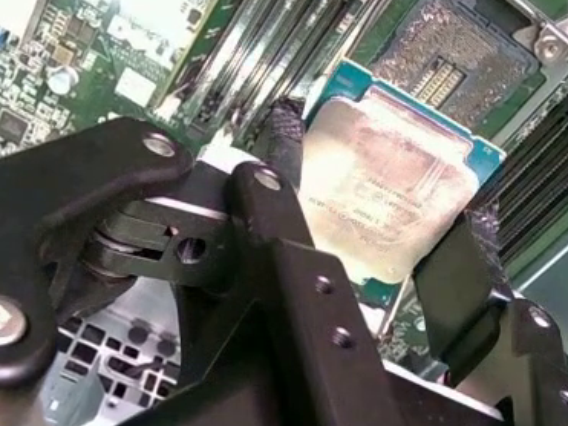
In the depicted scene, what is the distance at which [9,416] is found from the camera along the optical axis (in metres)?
0.063

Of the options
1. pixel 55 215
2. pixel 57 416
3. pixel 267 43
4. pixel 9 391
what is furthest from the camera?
pixel 57 416

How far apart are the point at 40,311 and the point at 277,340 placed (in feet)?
0.094

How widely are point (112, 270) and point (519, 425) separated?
0.068 m

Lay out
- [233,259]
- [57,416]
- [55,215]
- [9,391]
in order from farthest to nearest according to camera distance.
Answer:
[57,416]
[233,259]
[55,215]
[9,391]

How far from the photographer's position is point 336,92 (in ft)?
0.443

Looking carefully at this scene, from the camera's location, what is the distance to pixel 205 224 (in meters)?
0.104

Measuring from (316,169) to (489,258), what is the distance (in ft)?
0.145

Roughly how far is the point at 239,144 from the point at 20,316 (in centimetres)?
18.3

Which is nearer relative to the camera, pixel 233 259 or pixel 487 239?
pixel 233 259

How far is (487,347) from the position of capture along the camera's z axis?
0.384ft

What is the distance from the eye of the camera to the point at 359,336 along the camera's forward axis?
79 millimetres

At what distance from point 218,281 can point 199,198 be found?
0.61 inches

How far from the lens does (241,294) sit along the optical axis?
0.094 meters

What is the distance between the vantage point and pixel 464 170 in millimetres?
139

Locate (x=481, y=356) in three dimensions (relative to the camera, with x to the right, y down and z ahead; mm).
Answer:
(39, 28, 117)

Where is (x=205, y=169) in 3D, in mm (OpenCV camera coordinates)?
(-15, -8, 116)

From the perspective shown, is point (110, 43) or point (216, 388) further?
point (110, 43)

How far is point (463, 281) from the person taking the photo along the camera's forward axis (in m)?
0.135

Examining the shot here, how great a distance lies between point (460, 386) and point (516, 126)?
0.147 meters

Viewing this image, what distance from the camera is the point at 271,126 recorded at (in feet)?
0.446

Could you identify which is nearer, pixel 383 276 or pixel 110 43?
pixel 383 276

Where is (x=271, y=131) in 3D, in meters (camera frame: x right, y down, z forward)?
(-0.002, -0.018, 0.135)
